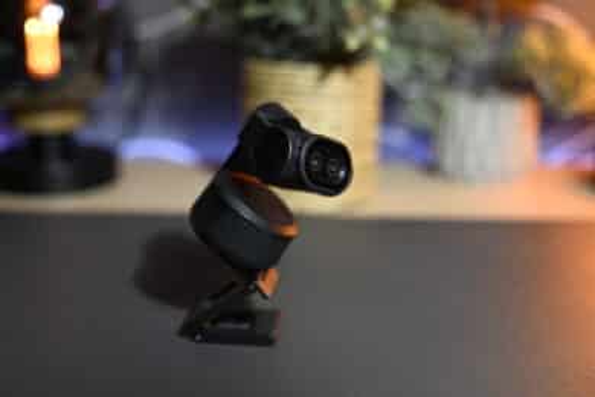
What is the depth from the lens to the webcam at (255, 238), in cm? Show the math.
Edge pixels: (290, 112), (182, 337)
Real size across the line of sight ≈ 12.1 cm
Size in pixels = √((290 − 182)² + (337 − 112)²) = 250 px
Focal length ≈ 840 px
Depth = focal length × real size ÷ size in pixels = 840 × 12.1 ÷ 250 = 40.7 cm
